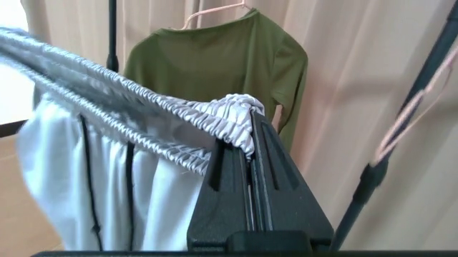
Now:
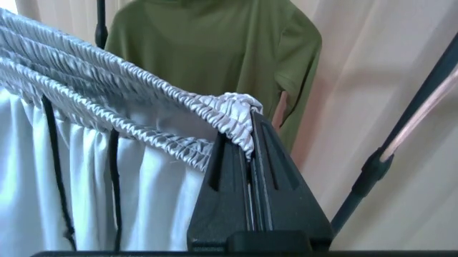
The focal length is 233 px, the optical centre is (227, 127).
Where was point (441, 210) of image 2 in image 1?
[439, 213]
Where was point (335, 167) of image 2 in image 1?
[335, 176]
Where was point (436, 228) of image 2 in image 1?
[437, 232]
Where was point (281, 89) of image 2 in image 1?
[277, 103]
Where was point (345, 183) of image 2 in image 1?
[345, 192]
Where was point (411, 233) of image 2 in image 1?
[413, 238]
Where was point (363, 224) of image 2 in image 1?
[366, 232]
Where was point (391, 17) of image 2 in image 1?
[371, 36]
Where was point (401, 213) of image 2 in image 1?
[401, 218]
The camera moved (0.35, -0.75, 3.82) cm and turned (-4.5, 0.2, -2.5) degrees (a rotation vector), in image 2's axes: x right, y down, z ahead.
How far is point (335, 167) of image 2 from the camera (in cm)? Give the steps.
In image 1: (335, 176)
Lens distortion: small
With the camera's turn undone = (335, 176) rotated by (4.5, -0.2, 2.5) degrees = (331, 162)
Shift in y = 162 - 167 = -5 px, too small to triangulate
Depth by eye ~ 62.6 cm
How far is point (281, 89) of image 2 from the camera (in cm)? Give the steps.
In image 1: (277, 103)
Lens distortion: small
With the camera's turn undone = (277, 103) rotated by (4.5, -0.2, 2.5) degrees = (278, 87)
Shift in x = 278 - 281 = -3 px, too small to triangulate
Depth by eye ~ 51.0 cm
